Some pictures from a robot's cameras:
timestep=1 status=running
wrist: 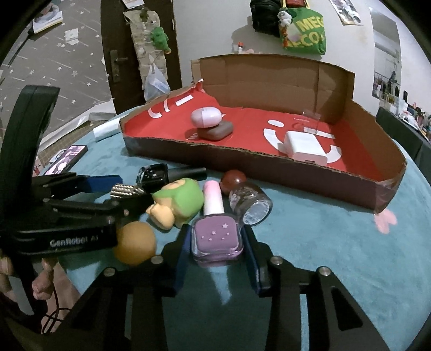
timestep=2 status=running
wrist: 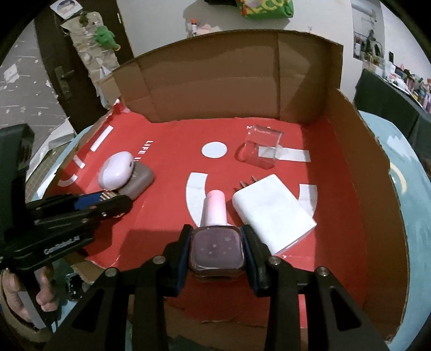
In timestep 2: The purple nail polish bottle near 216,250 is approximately 1.3 inches in width.
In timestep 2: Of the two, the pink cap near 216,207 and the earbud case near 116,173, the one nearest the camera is the pink cap.
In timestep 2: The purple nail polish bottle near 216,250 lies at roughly 3.7 inches from the camera.
